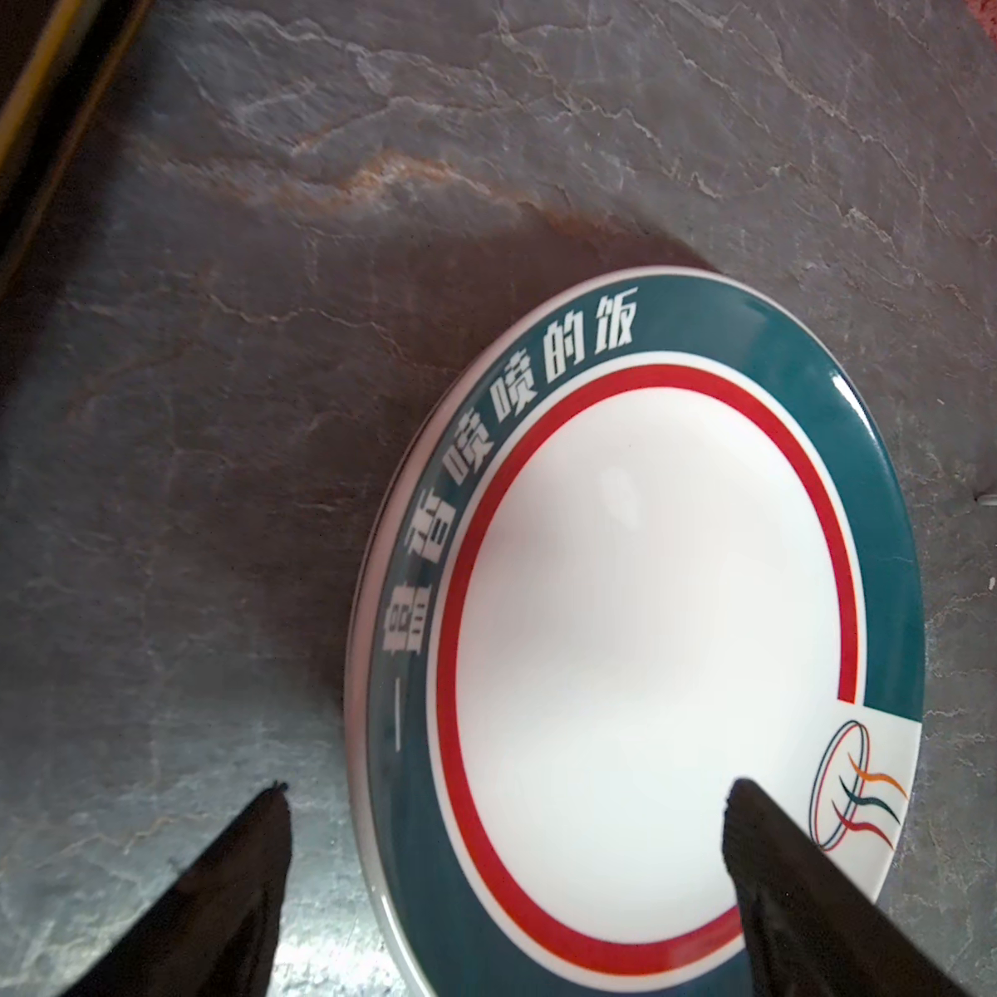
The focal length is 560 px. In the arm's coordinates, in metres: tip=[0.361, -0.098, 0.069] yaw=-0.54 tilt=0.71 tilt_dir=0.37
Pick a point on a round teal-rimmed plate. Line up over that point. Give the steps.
Round teal-rimmed plate: at (639, 611)
Going straight down, the gripper lands at: (430, 752)
Error right in the picture ≈ 0.071 m
Error up in the picture ≈ 0.024 m
Picture right, in the arm's axes = (cos(yaw), sin(yaw)) = (cos(-0.54), sin(-0.54)) = (0.858, -0.514)
Picture up, in the arm's axes = (-sin(yaw), cos(yaw)) = (0.514, 0.858)
Move = error right * picture right + error up * picture up = 0.071 * (0.858, -0.514) + 0.024 * (0.514, 0.858) = (0.073, -0.016) m
New position = tip + move = (0.361, -0.098) + (0.073, -0.016) = (0.434, -0.114) m
Distance to move = sqrt(0.073^2 + (-0.016)^2) = 0.075 m
Lined up before moving (within 0.02 m)? 0.075 >= 0.02, so no
